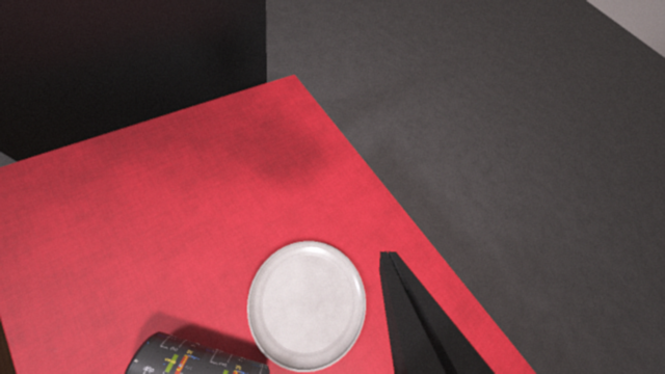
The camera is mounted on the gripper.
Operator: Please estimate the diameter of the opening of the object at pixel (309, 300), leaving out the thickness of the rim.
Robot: Roughly 15.3 cm
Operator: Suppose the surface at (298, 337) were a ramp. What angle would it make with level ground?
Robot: Roughly 0°
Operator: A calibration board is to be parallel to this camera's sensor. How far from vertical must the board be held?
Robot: Roughly 61°
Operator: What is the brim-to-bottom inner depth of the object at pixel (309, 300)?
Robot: Roughly 1.0 cm
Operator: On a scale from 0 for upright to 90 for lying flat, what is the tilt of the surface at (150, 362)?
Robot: Roughly 79°
